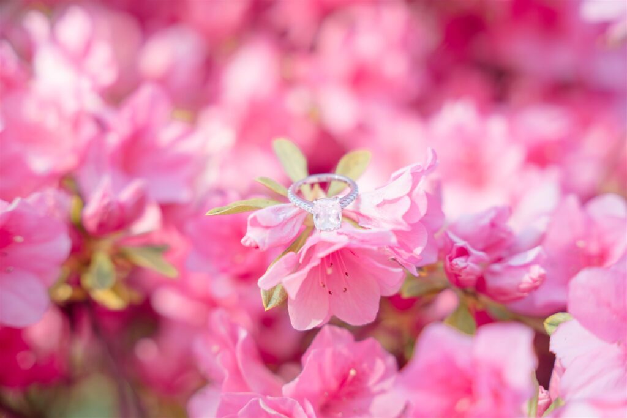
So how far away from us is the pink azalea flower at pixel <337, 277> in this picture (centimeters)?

That's 28.7 centimeters.

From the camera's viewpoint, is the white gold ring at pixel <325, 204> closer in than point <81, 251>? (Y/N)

Y.

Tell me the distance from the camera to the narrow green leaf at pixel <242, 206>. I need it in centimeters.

It's roughly 28.6 centimeters from the lens.

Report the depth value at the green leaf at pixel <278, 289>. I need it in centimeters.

Around 28.0 centimeters.

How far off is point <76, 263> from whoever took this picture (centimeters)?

Approximately 35.4 centimeters.

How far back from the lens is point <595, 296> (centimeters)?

Around 27.7 centimeters.

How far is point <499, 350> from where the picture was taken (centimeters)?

That's 29.7 centimeters.

